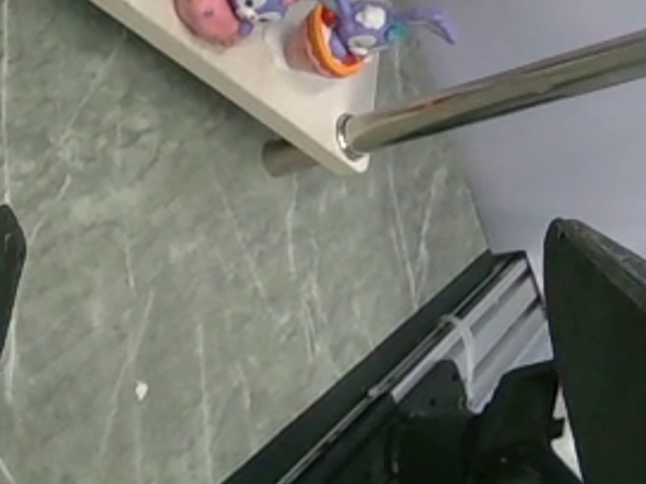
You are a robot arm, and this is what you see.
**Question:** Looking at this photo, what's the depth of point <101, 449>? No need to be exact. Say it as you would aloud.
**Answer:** forty-nine centimetres

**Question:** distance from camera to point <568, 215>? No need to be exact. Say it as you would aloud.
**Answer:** eighty-six centimetres

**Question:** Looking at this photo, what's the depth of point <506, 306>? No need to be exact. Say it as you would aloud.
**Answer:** eighty-six centimetres

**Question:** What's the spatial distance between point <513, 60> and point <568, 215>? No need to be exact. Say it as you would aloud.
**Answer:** fifteen centimetres

